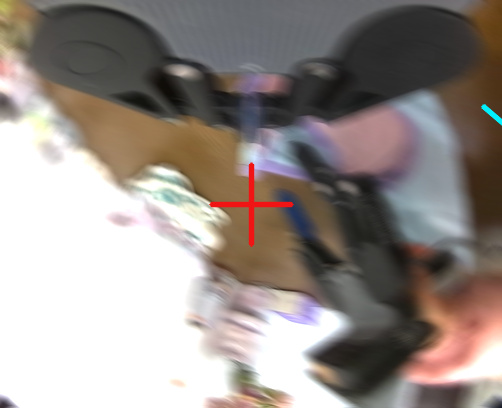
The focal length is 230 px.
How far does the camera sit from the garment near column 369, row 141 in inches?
about 8 in
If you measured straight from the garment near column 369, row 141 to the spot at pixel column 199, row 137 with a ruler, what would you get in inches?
about 8 in
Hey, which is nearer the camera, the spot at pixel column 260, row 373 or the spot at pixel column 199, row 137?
the spot at pixel column 199, row 137
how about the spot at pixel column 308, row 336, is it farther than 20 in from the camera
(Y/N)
Y
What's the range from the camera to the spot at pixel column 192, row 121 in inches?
about 10 in
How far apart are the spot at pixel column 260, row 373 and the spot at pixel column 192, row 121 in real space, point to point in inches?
about 38 in
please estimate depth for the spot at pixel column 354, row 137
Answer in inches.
about 8 in
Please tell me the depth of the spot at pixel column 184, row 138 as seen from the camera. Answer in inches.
about 11 in
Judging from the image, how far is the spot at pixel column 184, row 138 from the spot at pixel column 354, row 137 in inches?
about 8 in
